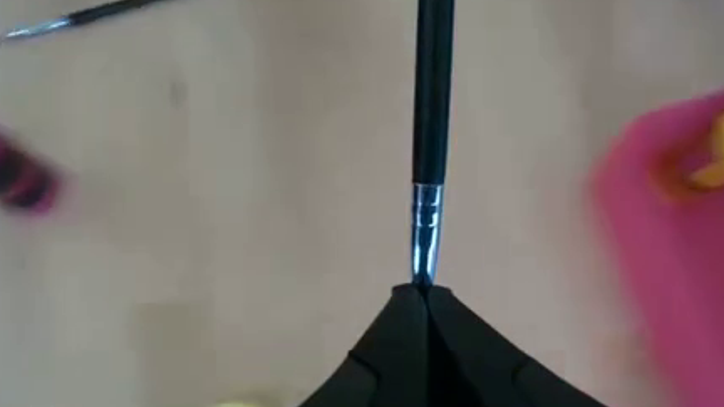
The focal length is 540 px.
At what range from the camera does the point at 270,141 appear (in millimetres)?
329

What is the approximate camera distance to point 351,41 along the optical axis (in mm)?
351

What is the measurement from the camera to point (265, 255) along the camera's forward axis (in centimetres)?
31.0

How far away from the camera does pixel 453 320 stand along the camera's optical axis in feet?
0.29

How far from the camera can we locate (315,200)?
0.32 meters

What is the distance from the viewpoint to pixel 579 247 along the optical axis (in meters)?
0.32

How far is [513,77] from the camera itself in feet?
1.15

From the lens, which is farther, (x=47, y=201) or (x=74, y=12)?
(x=74, y=12)

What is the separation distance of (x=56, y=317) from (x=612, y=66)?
36.9 cm

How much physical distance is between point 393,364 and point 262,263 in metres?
0.24

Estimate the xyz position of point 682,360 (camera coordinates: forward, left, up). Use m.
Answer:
(0.305, -0.185, -0.091)

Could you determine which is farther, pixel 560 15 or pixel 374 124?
pixel 560 15

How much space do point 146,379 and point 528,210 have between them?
0.773ft

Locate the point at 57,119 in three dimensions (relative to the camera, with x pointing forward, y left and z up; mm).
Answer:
(326, 179, 49)

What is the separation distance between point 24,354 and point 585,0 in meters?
0.41

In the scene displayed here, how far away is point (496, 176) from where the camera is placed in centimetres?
33.1

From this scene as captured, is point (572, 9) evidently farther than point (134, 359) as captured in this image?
Yes
